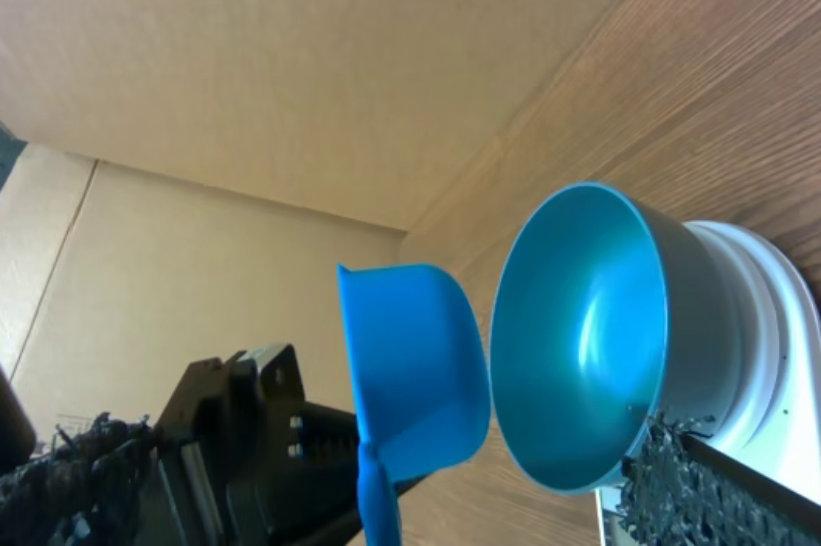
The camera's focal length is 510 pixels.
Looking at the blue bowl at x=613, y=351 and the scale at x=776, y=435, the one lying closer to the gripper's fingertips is the scale.
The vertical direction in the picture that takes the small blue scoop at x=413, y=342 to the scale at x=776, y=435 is down.
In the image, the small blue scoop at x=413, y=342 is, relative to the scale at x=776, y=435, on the left.
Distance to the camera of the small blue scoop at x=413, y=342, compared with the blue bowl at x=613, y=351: closer.
